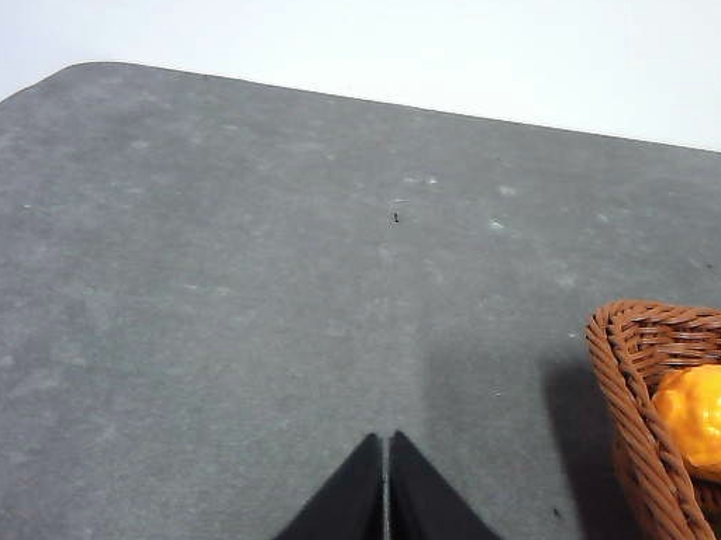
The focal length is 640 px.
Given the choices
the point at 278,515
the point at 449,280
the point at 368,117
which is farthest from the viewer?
the point at 368,117

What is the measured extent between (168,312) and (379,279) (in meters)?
0.130

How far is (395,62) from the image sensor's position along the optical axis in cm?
71.1

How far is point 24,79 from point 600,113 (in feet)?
2.117

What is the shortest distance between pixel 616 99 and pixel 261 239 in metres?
0.485

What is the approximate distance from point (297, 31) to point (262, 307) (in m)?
0.434

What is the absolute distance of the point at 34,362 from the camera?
1.007 feet

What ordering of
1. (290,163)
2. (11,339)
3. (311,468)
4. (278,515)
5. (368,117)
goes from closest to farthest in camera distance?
1. (278,515)
2. (311,468)
3. (11,339)
4. (290,163)
5. (368,117)

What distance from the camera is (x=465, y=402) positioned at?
316 millimetres

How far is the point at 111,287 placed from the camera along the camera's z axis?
365mm

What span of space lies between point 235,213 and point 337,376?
0.182 m

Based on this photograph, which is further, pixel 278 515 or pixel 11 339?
pixel 11 339

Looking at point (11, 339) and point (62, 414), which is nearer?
point (62, 414)

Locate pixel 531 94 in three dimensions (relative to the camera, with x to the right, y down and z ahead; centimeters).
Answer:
(19.2, -19.7, 71.9)

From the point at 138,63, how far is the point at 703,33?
0.610 meters

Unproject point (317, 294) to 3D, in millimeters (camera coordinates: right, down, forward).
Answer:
(-26, 15, 383)

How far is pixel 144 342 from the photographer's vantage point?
1.076 feet

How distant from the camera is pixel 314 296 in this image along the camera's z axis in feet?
1.256

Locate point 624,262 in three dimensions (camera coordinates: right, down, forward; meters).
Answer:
(0.196, -0.006, 0.468)

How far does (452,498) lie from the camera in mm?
97

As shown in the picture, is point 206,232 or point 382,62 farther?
point 382,62

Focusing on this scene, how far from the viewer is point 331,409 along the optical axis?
0.301 m

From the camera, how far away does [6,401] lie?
28.4 cm
